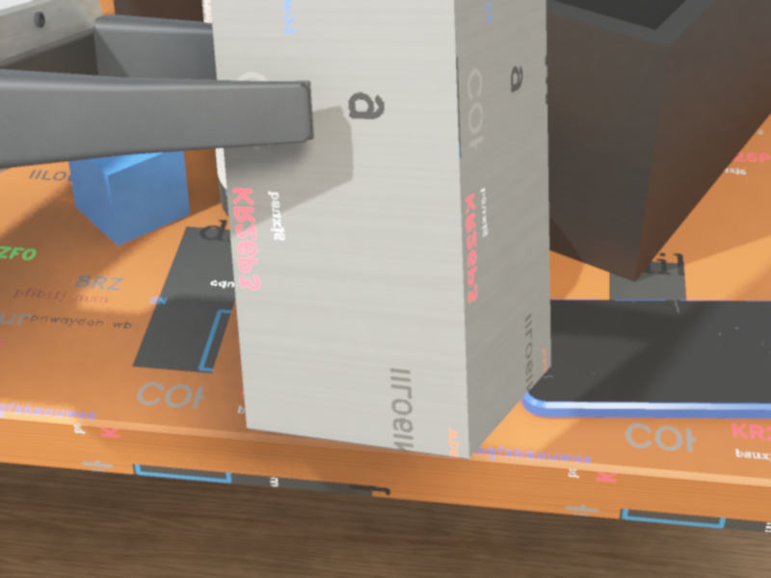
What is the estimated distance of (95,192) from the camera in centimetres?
65.6

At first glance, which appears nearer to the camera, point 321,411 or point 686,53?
point 321,411

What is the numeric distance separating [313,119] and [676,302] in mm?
286

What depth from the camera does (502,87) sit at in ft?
1.271

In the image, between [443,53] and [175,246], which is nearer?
[443,53]

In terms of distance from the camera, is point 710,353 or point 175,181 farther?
point 175,181

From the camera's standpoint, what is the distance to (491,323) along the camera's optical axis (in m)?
0.396

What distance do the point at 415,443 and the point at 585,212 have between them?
26.6 centimetres

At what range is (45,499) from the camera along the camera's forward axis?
1.398 m

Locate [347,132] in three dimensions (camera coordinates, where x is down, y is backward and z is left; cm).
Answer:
(-4.1, -37.3, 1.0)

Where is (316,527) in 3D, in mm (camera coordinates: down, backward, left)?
(230, -1370, 66)

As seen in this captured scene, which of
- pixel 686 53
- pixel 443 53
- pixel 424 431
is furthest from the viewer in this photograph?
pixel 686 53

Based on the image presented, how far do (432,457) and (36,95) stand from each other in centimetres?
25.1

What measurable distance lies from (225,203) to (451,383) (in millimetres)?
304

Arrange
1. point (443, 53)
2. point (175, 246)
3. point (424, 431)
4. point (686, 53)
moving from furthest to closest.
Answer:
point (175, 246)
point (686, 53)
point (424, 431)
point (443, 53)

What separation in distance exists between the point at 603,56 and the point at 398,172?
0.788ft

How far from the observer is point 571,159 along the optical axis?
623 millimetres

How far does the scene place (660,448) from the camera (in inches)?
22.05

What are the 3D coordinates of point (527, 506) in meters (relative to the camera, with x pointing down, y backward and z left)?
(0.087, -0.571, -0.057)

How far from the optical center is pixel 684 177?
2.138ft

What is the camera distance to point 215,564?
1.335 metres

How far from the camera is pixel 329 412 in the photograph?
40.2 centimetres

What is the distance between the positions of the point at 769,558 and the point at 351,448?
885 millimetres
